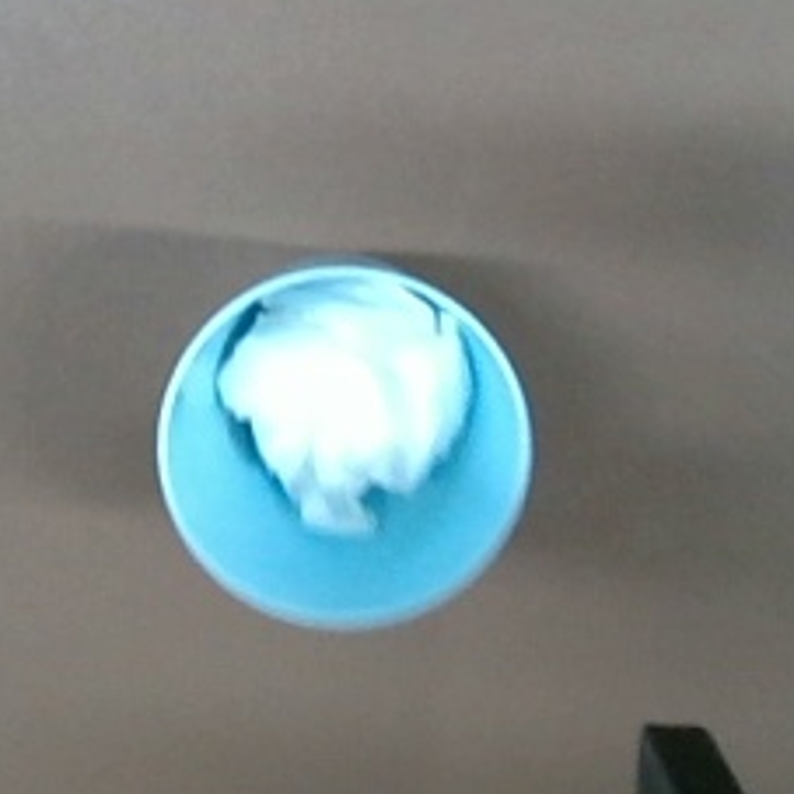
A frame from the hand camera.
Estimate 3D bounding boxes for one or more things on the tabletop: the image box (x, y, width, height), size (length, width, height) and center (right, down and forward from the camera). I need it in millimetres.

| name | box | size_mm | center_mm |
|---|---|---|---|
| small blue bowl | [157, 262, 375, 368] | [78, 76, 77] | [-13, 4, 326] |

